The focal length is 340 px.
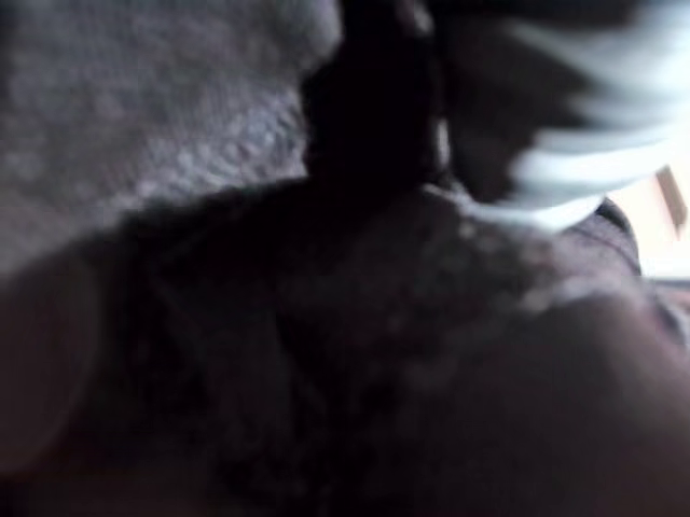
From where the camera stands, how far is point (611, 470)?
37 mm

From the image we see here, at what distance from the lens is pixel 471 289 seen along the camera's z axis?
0.07m

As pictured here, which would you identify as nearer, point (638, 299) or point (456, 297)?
point (638, 299)

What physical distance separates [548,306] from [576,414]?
0.072ft

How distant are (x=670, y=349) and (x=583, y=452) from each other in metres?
0.02

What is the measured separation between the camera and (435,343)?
0.07 m

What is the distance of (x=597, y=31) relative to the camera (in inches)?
1.84

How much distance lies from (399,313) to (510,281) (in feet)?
0.07

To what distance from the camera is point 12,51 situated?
81mm

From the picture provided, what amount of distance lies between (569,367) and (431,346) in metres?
0.03

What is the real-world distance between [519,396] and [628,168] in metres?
0.05

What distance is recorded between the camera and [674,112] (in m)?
0.05

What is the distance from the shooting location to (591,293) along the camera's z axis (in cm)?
5.1

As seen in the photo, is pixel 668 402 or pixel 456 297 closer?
pixel 668 402

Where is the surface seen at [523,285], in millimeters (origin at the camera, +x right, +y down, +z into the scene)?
(33, 2, 65)

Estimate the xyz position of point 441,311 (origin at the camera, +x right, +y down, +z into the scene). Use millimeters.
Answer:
(17, 7, 66)

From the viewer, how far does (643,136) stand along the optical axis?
51 mm

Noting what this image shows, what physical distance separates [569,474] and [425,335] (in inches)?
1.61

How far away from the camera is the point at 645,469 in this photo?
3.5cm

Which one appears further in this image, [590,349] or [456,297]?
[456,297]

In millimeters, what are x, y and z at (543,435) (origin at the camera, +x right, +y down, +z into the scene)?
(38, 31, 67)
